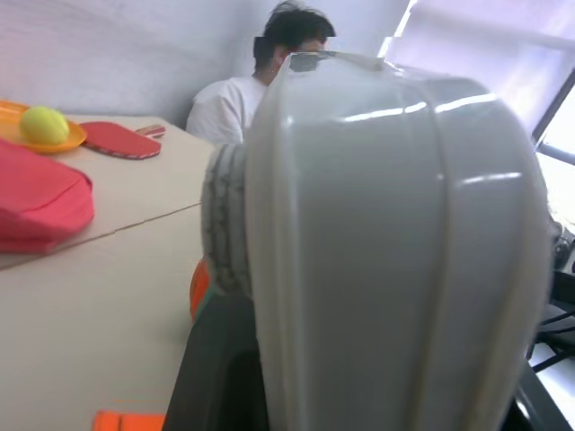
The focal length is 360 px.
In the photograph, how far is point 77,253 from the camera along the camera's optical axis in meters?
0.344

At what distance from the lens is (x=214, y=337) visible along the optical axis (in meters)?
0.061

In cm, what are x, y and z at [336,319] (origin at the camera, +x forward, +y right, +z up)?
(5.1, 0.7, -1.5)

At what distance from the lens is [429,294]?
51 mm

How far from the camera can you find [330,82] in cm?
6.4

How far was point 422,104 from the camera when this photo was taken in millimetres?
57

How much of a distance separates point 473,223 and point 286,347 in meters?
0.032

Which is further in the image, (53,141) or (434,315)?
(53,141)

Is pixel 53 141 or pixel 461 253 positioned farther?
pixel 53 141

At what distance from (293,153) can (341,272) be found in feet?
0.060

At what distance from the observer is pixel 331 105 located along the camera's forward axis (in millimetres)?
58

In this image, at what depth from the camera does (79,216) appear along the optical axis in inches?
14.67

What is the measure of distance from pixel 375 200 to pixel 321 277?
1.3cm

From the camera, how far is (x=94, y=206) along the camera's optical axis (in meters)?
0.419

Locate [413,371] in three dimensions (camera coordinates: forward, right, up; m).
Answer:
(0.054, 0.019, -0.024)

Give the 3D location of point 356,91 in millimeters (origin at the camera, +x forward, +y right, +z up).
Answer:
(61, 12, 22)

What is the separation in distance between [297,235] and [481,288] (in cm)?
2.8

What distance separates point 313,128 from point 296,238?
0.017 metres

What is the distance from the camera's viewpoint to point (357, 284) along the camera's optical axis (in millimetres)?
50

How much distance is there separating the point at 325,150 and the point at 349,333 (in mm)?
27

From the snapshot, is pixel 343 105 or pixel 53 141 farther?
pixel 53 141
